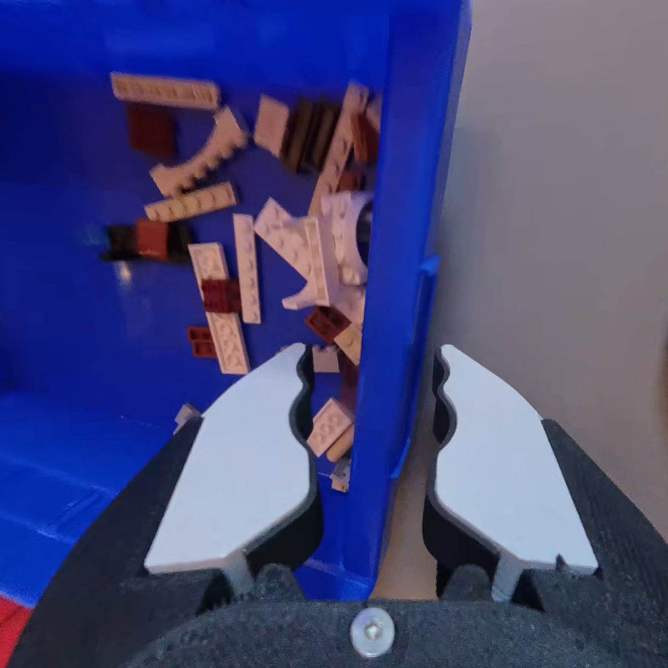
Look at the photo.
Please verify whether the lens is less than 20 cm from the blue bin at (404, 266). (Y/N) Y
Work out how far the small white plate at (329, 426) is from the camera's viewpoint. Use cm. Approximately 19 cm.
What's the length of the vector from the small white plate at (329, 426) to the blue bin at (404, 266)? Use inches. Roughly 4 in.
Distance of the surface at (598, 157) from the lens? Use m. It's 0.12 m away.
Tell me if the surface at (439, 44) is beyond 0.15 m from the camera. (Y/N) N
